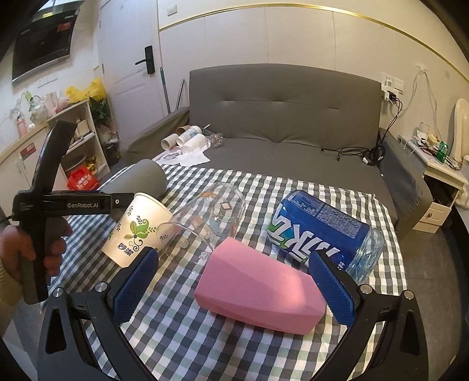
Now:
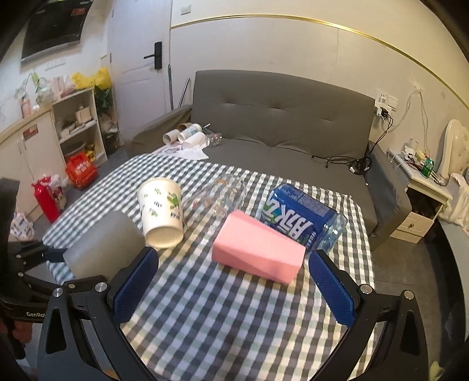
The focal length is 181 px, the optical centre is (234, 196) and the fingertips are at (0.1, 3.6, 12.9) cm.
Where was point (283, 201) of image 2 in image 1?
[296, 219]
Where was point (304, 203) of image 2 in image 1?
[326, 219]
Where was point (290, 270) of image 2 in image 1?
[306, 320]
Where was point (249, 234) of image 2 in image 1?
[247, 273]
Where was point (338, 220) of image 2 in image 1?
[376, 241]
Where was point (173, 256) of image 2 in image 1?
[155, 295]
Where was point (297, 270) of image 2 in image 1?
[318, 322]
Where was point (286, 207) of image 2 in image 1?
[300, 227]
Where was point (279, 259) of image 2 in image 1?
[291, 305]
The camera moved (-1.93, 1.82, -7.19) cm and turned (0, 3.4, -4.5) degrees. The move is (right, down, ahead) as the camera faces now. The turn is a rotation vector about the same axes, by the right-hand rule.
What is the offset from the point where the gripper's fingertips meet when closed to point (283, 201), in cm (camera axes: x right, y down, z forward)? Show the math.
Match in image 1: (296, 219)
Lens distortion: small
Corrected for the turn = (296, 219) rotated by (0, -3.4, 4.5) degrees = (282, 223)
Parallax in y = 223 - 201 = 22 px
Pixels from centre = 223 - 196 = 27 px
Depth = (focal length · move down - pixels from centre · move ahead) / parallax = (181 · 1.82 - 27 · (-7.19)) / 22 = (329.42 - (-194.13)) / 22 = 523.55 / 22 = 23.8 cm
Right of the camera ≈ 6.6 cm
Down from the camera ≈ 0.6 cm
From the fingertips = (right, down, depth) - fingertips = (6.6, 0.6, 23.8) - (0.1, 3.6, 12.9) = (6.5, -3.0, 10.9) cm
Between the fingers? no
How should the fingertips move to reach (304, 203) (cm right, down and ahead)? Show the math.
Match in image 1: (326, 219)
Lens distortion: too large to triangulate
Depth by eye ≈ 22.4 cm
Right of the camera ≈ 9.2 cm
Down from the camera ≈ 0.9 cm
From the fingertips = (right, down, depth) - fingertips = (9.2, 0.9, 22.4) - (0.1, 3.6, 12.9) = (9.1, -2.7, 9.5) cm
Between the fingers? no
